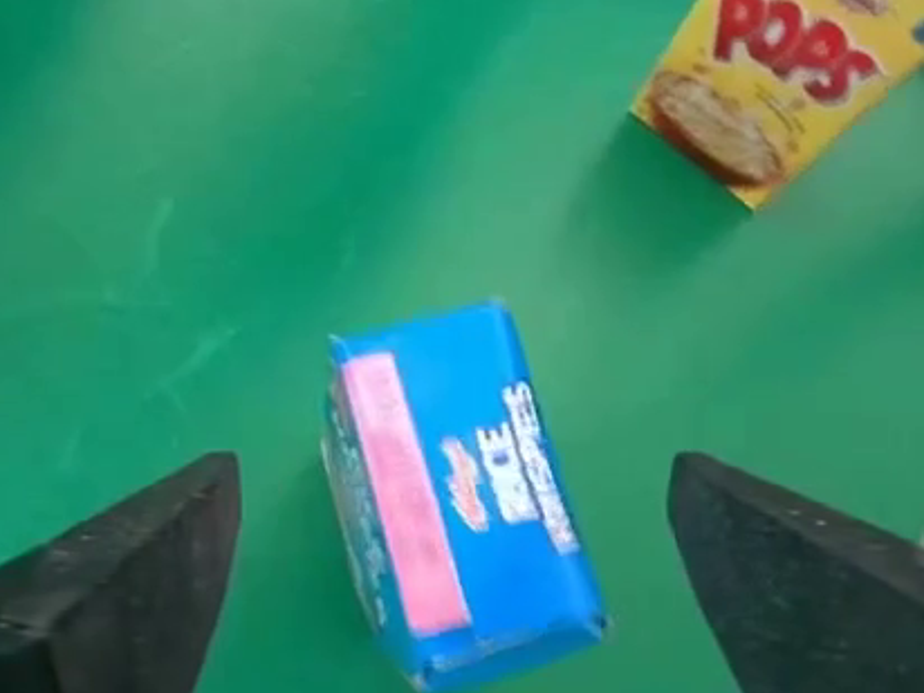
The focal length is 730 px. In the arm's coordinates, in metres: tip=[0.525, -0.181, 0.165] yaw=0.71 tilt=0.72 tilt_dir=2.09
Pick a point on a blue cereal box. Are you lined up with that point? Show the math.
Blue cereal box: pixel (451, 496)
Going straight down, the gripper lands at: (422, 511)
Gap right in the image ≈ 0.005 m
Gap up in the image ≈ 0.002 m
Image right, in the arm's axes = (cos(yaw), sin(yaw)) = (cos(0.71), sin(0.71)) = (0.758, 0.652)
Image up, in the arm's axes = (-sin(yaw), cos(yaw)) = (-0.652, 0.758)
Move = gap right × image right + gap up × image up = 0.005 × (0.758, 0.652) + 0.002 × (-0.652, 0.758) = (0.002, 0.005) m
Target = tip + move = (0.525, -0.181) + (0.002, 0.005) = (0.527, -0.176) m
Length of the move = √(0.002² + 0.005²) = 0.005 m
Lined up (within 0.02 m)? 0.005 < 0.02, so yes
